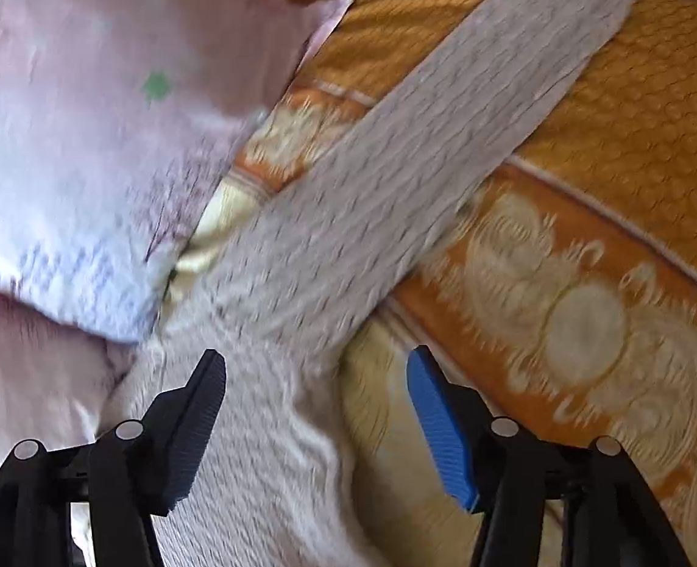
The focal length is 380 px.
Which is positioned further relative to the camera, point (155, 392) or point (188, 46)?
point (155, 392)

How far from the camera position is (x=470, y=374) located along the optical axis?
0.593ft

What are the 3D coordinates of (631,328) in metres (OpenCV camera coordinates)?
(0.129, 0.023, 0.135)

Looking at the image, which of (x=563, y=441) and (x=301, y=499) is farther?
(x=301, y=499)

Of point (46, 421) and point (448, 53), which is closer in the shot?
point (448, 53)

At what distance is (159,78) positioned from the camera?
0.723 ft

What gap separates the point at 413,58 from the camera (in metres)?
0.24

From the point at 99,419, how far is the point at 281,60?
0.47 m

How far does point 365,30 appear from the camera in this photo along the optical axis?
0.915 feet

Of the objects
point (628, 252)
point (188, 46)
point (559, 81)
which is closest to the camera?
point (628, 252)

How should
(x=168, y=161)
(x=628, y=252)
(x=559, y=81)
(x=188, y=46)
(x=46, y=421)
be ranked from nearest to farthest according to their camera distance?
(x=628, y=252) < (x=559, y=81) < (x=188, y=46) < (x=168, y=161) < (x=46, y=421)

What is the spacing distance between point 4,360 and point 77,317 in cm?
11.4

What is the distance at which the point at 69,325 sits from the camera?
363mm

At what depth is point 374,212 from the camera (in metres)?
0.24

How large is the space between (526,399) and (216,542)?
29.0 centimetres

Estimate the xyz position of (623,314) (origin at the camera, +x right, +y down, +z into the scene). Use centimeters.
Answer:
(12.7, 1.6, 13.8)

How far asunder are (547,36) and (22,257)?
0.46 meters

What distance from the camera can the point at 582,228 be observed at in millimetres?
159

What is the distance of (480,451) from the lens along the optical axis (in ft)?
0.25

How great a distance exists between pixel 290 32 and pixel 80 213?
259 millimetres

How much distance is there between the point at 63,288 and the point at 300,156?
10.48 inches

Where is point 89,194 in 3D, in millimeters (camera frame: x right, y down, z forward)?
(-207, -69, 243)

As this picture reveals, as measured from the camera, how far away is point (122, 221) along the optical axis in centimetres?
27.8
